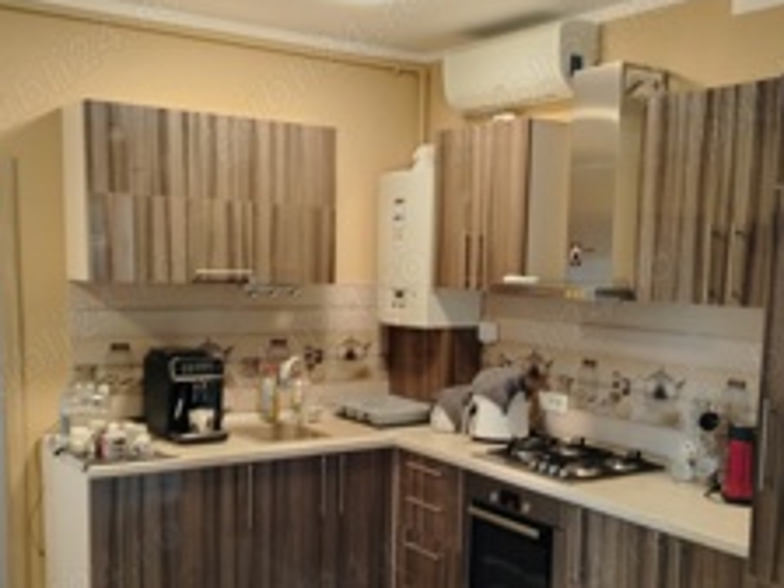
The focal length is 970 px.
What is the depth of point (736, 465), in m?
3.21
